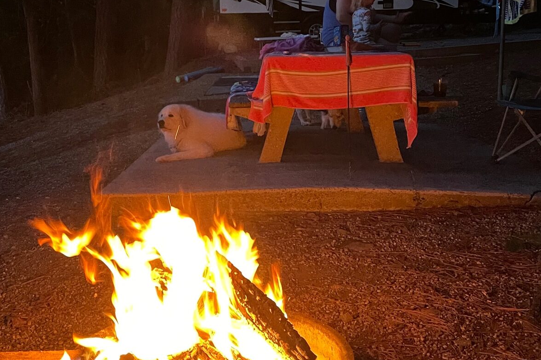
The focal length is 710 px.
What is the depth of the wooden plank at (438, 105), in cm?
571.5
